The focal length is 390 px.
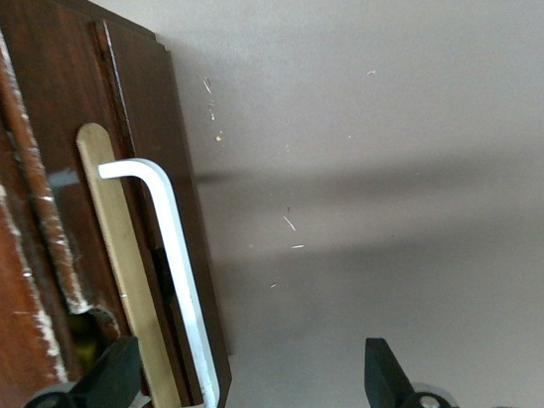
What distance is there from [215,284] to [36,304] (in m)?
0.23

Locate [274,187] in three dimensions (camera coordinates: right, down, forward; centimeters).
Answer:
(0.2, -1.5, 34.9)

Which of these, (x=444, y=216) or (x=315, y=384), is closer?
(x=444, y=216)

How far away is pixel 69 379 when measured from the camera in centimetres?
16.7

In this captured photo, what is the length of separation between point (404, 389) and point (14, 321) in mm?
151

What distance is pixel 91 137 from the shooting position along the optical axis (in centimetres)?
18.7

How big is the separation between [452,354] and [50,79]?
0.41m

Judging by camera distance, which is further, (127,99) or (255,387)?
(255,387)

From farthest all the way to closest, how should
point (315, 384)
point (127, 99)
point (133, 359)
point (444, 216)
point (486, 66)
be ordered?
point (315, 384), point (444, 216), point (486, 66), point (127, 99), point (133, 359)

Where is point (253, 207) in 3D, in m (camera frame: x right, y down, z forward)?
(-0.017, 0.004, 0.355)

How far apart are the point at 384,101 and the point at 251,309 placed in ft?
0.76

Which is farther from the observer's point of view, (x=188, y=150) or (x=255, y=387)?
(x=255, y=387)

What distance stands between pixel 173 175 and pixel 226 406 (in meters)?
0.27

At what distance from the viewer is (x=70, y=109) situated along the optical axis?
178 mm

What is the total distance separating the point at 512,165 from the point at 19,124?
35.6 cm

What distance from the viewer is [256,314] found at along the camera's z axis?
15.12 inches

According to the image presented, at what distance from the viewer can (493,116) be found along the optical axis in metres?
0.32

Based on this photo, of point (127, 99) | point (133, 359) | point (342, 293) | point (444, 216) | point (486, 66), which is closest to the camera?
point (133, 359)

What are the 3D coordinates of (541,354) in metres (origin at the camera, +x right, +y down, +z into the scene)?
(0.267, 0.150, 0.375)

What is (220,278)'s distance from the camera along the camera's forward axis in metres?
0.38

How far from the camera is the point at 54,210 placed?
0.16 m

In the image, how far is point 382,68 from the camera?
31.5 cm

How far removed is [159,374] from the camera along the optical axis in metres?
0.22
